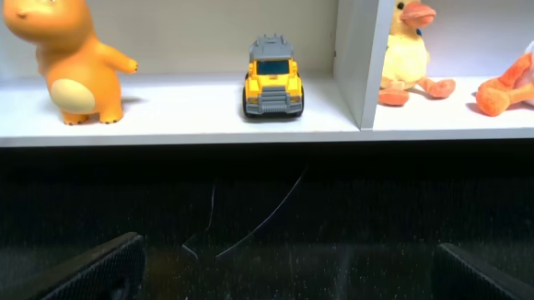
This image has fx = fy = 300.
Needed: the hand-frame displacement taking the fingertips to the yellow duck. Right: 0.133 m; up: 0.036 m; forward: 0.296 m.
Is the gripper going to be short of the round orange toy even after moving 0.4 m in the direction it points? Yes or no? No.
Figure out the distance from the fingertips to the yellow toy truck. 0.219 m.
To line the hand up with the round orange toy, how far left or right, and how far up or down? Left: 0.198 m; up: 0.071 m.
